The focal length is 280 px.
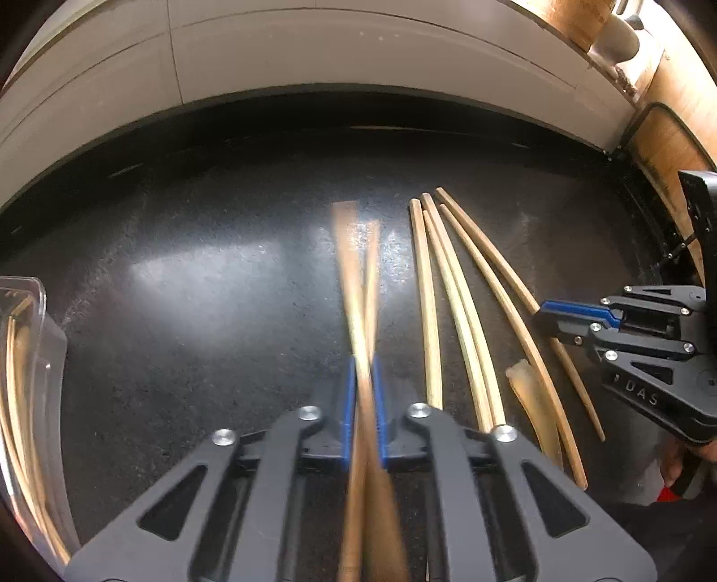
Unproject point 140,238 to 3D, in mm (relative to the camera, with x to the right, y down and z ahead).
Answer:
(-152, -36, 144)

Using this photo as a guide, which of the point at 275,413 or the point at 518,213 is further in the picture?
the point at 518,213

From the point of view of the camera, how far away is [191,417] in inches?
4.22

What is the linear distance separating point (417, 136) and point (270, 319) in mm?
216

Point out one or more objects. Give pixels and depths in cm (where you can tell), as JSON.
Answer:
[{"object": "black counter", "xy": [200, 267], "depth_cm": 14.3}, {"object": "clear plastic container", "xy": [26, 381]}, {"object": "white tiled wall", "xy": [359, 54], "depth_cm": 16.8}]

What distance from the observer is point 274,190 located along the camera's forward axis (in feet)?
0.576

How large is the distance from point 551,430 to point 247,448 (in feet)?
0.552

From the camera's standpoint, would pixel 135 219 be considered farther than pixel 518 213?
No

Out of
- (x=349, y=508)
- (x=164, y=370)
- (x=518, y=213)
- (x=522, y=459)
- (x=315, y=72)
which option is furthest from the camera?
(x=518, y=213)

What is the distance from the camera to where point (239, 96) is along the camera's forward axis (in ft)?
0.562

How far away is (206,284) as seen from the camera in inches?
5.46

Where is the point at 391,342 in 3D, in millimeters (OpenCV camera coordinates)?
(17, 28, 141)

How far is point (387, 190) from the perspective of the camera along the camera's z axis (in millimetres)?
190

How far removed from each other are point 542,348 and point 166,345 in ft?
0.754

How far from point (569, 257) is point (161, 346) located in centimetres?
32.1

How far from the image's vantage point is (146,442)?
9.4cm

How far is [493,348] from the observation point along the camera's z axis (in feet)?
0.486

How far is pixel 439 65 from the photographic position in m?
0.186
